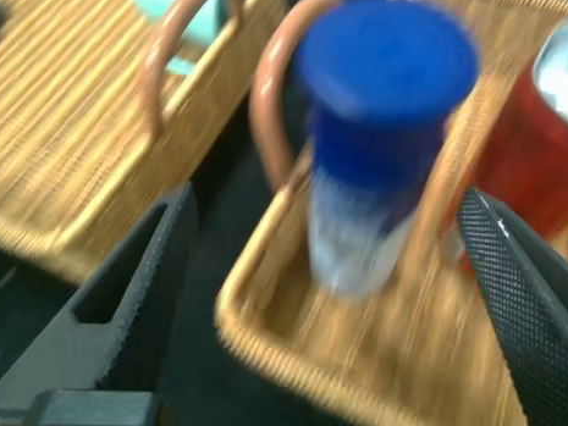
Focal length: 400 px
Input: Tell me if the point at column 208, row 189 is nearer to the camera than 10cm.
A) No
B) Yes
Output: A)
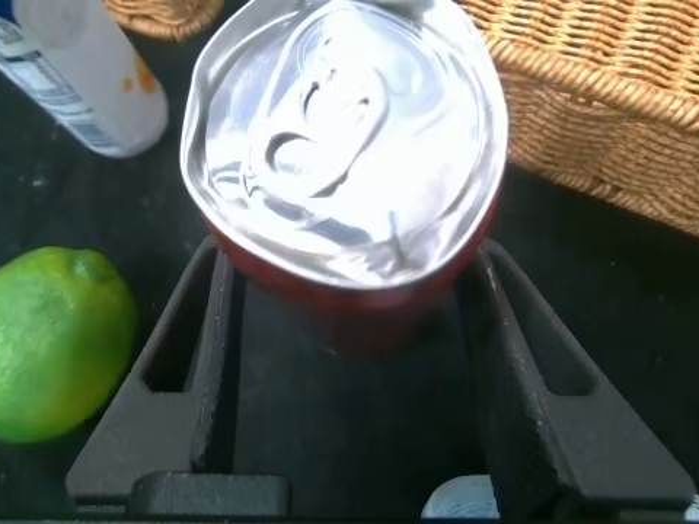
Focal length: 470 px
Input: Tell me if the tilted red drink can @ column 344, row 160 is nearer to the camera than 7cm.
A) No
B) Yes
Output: A)
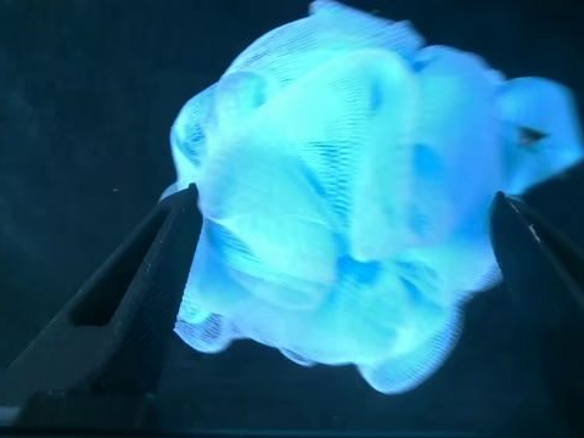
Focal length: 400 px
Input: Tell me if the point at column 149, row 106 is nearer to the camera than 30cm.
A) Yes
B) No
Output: A)
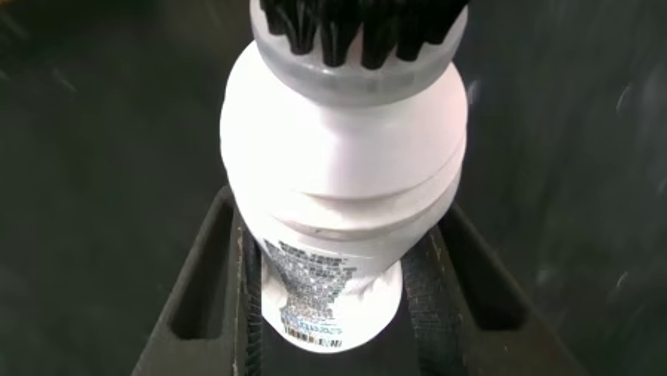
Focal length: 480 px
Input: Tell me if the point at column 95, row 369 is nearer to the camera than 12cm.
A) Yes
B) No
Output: B)
